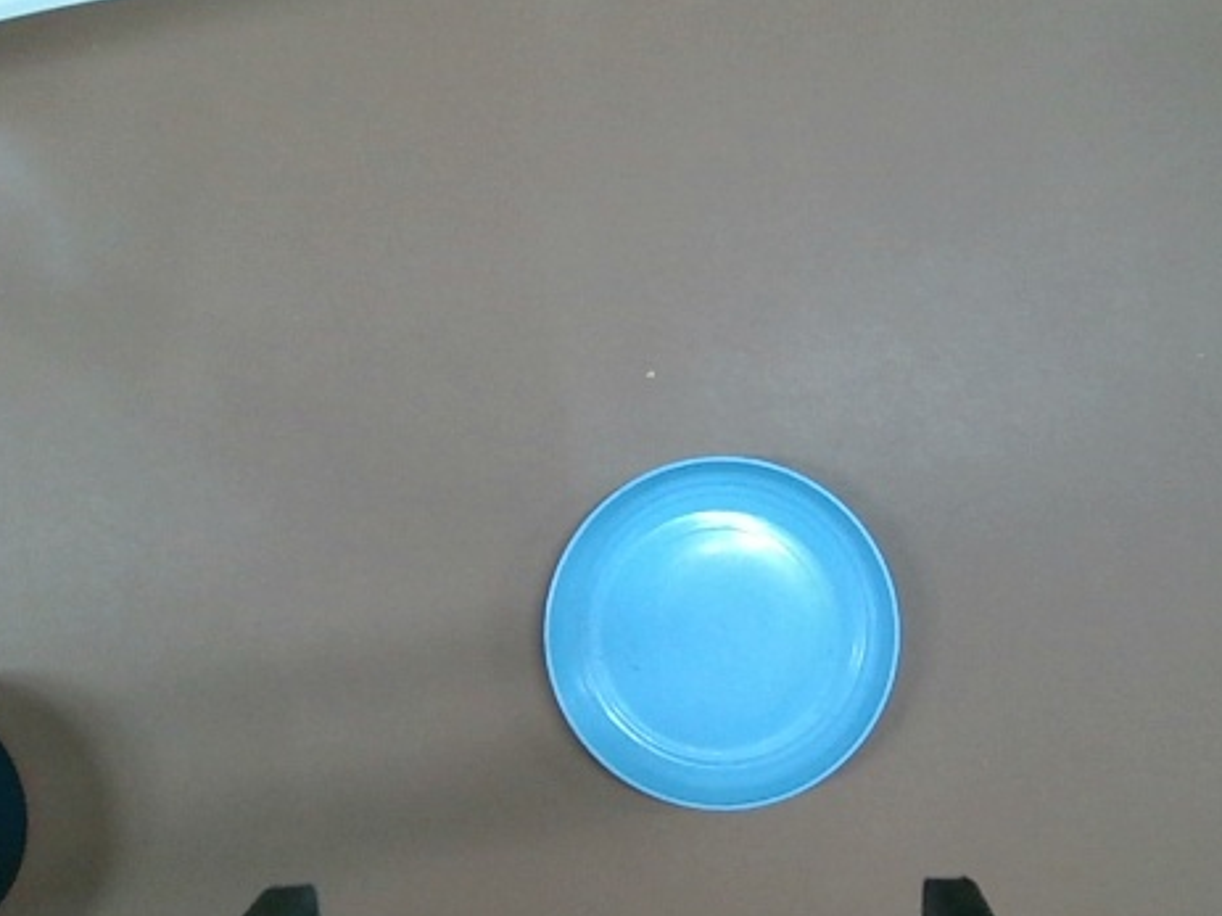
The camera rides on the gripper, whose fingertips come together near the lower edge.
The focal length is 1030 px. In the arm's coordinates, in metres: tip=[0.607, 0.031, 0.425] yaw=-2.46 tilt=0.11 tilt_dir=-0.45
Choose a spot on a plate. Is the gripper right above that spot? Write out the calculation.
Plate: at (721, 616)
Where the gripper would land: (699, 618)
Offset right in the picture ≈ 0.013 m
Offset up in the picture ≈ 0.001 m
Picture right, in the arm's axes = (cos(yaw), sin(yaw)) = (cos(-2.46), sin(-2.46)) = (-0.777, -0.630)
Picture up, in the arm's axes = (-sin(yaw), cos(yaw)) = (0.630, -0.777)
Move = offset right · picture right + offset up · picture up = 0.013 · (-0.777, -0.630) + 0.001 · (0.630, -0.777) = (-0.009, -0.009) m
Goal = tip + move = (0.607, 0.031) + (-0.009, -0.009) = (0.598, 0.022) m
Distance to move = √((-0.009)² + (-0.009)²) = 0.013 m
Lined up (within 0.02 m)? 0.013 < 0.02, so yes
